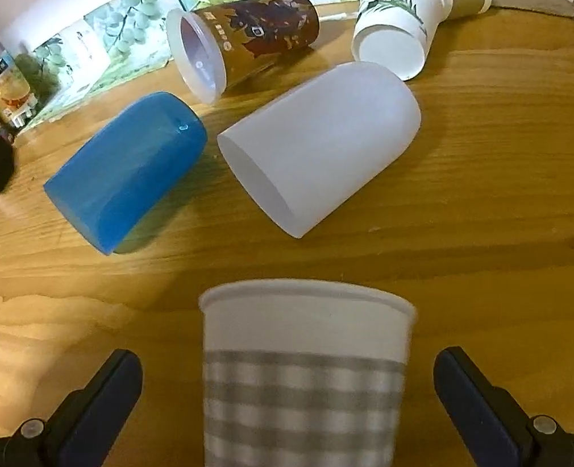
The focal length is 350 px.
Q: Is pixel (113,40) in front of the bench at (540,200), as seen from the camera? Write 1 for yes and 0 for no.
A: 0
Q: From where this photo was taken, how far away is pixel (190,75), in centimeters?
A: Around 28.7 cm.
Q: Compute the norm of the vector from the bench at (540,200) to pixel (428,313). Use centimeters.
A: Around 9.2 cm.
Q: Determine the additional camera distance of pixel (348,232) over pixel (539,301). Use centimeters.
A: Around 4.8 cm.
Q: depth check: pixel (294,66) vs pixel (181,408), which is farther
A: Pixel (294,66).
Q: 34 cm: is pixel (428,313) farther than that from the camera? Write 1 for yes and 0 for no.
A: 0
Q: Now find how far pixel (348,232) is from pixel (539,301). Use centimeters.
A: Around 10.1 cm.
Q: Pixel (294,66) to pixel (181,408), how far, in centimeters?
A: Around 27.0 cm.
